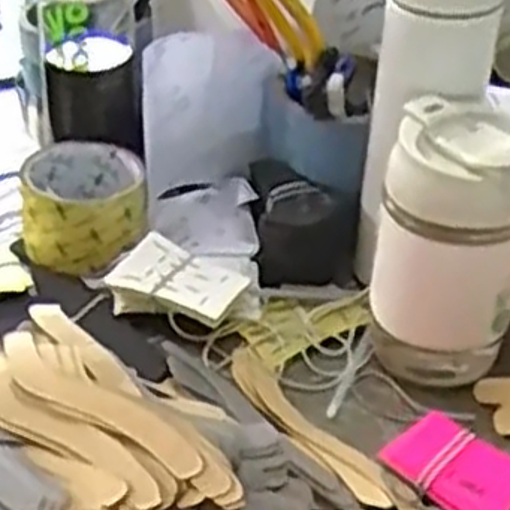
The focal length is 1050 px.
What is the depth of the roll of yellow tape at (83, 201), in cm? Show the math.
Edge pixels: (83, 141), (83, 276)
Actual span ~ 9.6 cm
Span in pixels = 276 - 141 = 135 px
Distance = focal length * actual span / span in pixels = 1050 * 9.6 / 135 = 74.7 cm
